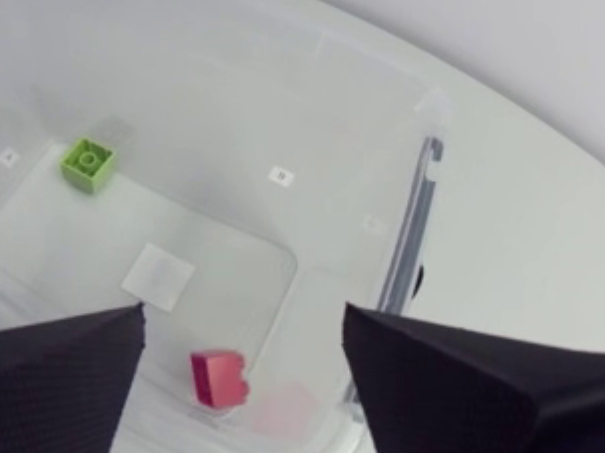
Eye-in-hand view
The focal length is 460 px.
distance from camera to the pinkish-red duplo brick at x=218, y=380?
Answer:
About 24.9 centimeters
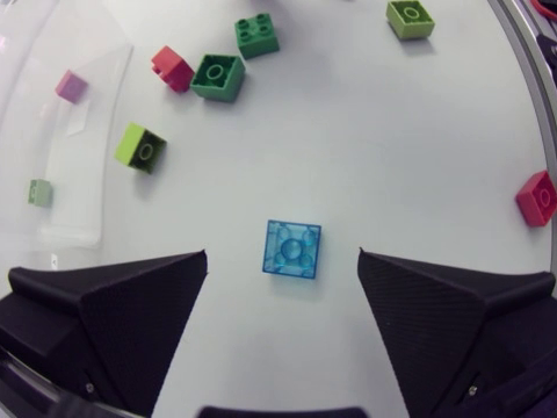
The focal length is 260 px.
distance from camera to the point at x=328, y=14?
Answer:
About 18.6 centimeters
